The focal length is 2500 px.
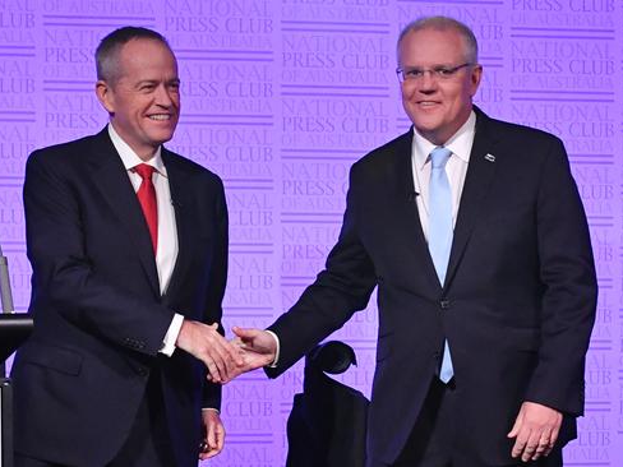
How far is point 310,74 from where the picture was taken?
865cm

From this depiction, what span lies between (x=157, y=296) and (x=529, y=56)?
309cm

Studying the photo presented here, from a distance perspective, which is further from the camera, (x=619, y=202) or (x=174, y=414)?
(x=619, y=202)

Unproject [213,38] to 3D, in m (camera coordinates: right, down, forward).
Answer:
(-0.33, -0.66, 8.54)

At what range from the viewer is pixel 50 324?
20.0ft

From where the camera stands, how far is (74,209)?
6.11 m

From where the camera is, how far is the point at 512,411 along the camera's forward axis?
5881mm

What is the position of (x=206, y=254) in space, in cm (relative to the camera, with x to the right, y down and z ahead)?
(-27, 5, 632)

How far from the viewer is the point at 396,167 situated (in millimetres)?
6345

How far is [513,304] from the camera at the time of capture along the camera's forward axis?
589 centimetres

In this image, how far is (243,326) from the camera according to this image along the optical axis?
857cm

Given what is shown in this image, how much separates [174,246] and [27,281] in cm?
225

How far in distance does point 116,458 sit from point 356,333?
2781 mm

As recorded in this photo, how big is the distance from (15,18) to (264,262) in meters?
1.19

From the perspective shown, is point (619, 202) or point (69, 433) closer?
point (69, 433)

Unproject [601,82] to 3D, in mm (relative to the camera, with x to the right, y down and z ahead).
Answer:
(1037, -540, 8943)

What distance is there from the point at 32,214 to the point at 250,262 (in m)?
2.45

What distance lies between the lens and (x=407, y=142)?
21.1 ft

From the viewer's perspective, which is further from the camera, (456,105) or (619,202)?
(619,202)

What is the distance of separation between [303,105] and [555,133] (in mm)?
924

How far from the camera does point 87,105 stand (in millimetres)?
8496
